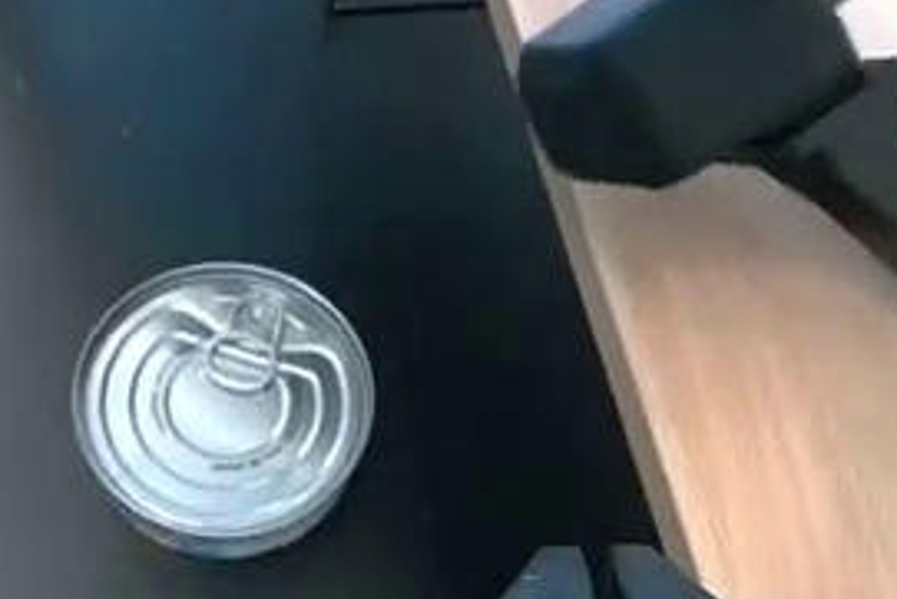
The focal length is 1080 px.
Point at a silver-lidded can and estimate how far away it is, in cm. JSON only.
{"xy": [223, 388], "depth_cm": 32.1}
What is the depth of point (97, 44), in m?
0.383
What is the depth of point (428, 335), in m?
0.374
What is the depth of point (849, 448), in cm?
23.0
